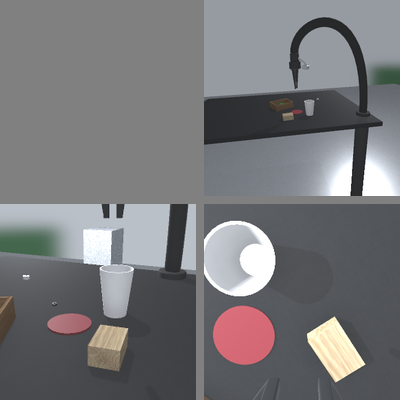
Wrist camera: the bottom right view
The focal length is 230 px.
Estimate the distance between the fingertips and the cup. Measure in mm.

216 mm

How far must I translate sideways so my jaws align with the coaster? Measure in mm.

left 85 mm

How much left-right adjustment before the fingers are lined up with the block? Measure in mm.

right 40 mm

